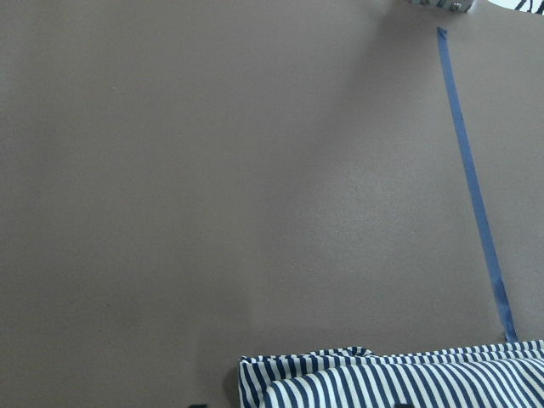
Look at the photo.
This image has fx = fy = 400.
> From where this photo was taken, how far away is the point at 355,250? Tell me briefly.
Maybe 277 mm.
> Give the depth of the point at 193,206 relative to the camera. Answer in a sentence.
It's about 271 mm away.
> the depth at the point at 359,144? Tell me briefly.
Somewhere near 316 mm.
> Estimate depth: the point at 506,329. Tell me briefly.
Estimated at 272 mm.
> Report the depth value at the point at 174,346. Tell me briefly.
Maybe 233 mm.
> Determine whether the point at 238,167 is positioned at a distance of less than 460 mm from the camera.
Yes.
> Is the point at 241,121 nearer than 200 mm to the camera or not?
No.
